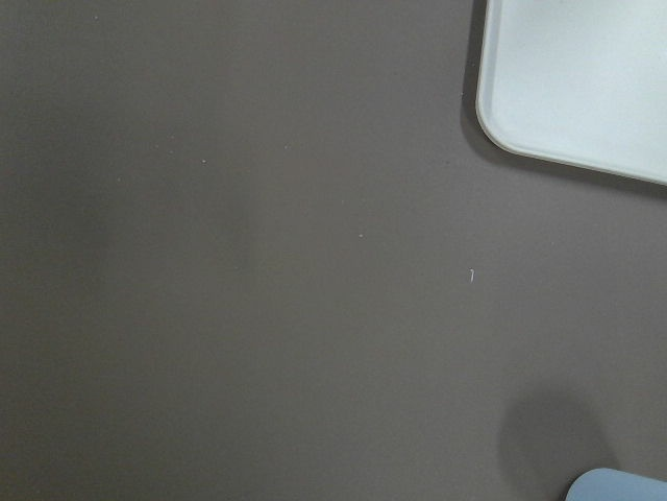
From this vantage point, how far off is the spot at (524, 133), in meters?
0.346 meters
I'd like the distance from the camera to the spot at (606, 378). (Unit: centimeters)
33.7 centimeters
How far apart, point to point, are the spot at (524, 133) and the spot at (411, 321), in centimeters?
15.8 centimeters
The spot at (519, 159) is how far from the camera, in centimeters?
34.7 centimeters
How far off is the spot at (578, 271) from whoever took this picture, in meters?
0.343 meters
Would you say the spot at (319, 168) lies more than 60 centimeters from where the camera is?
No
